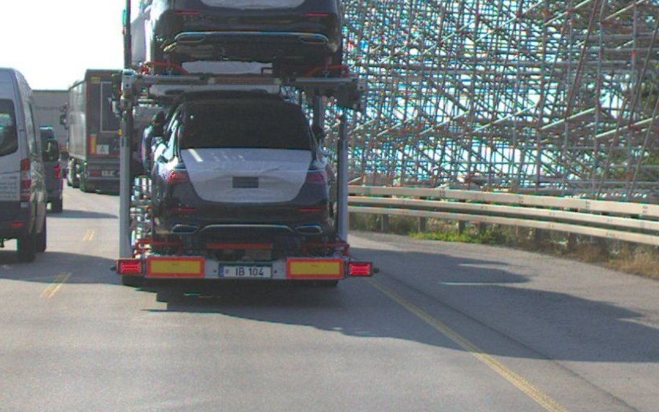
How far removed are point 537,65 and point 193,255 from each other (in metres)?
33.3

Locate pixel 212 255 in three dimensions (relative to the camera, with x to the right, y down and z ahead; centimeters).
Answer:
(-120, 51, 2820)

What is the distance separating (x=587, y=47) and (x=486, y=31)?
7753 mm

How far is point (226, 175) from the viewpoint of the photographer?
87.0 feet

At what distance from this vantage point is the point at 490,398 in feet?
58.6

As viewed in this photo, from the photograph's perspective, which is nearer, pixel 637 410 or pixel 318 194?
pixel 637 410

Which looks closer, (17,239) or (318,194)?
(318,194)

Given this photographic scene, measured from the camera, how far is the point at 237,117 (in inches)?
1080

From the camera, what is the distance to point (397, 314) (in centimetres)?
2680

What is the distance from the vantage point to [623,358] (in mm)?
21477

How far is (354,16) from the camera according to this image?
2633 cm

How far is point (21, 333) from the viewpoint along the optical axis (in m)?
23.2

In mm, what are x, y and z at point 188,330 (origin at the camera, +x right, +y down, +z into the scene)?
(-1231, 1078, 23773)

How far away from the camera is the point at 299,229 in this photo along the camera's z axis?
26531mm

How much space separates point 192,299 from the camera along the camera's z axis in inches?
1047

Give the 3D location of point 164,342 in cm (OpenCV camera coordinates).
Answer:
(-135, 111, 2243)

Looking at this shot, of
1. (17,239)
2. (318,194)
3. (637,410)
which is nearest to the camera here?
(637,410)

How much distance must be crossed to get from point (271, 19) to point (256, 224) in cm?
198

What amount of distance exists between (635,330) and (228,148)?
4.55m

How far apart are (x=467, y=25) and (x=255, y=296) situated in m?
36.5

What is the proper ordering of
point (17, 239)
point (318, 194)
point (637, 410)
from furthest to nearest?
point (17, 239) → point (318, 194) → point (637, 410)

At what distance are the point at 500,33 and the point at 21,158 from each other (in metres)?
28.8
